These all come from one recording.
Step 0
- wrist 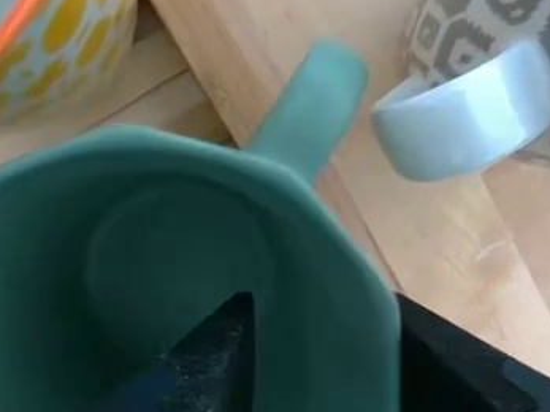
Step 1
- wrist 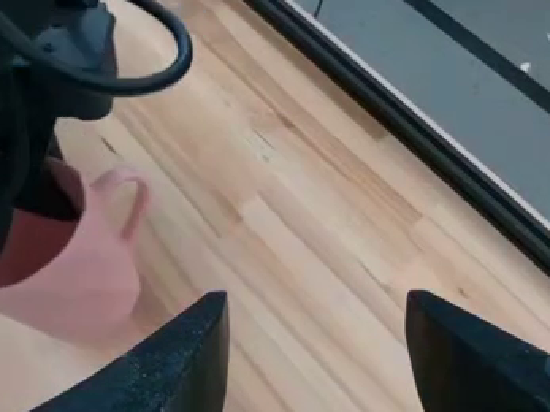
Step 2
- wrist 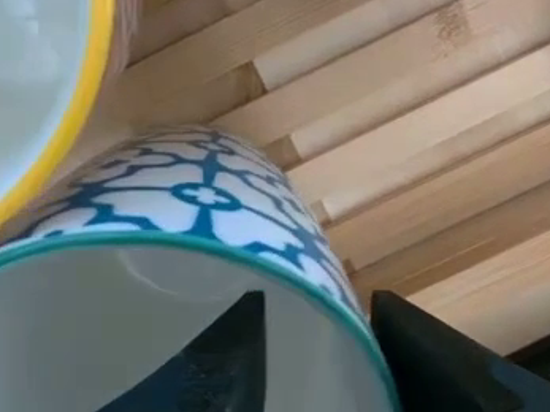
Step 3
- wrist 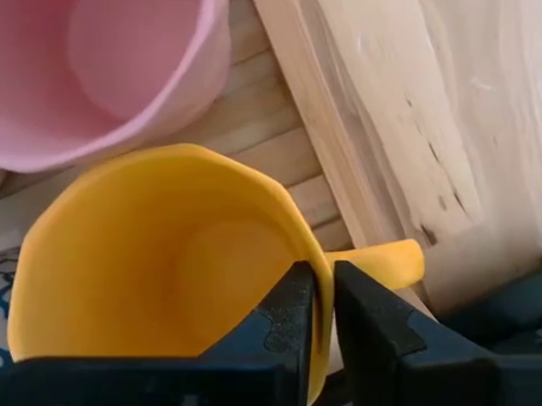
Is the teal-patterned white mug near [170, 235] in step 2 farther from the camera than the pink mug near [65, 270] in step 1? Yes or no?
No
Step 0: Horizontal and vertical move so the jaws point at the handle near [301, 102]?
0.005 meters left, 0.043 meters up
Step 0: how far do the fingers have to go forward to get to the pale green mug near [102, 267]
0.051 meters
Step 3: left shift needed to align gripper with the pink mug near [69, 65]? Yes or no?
Yes
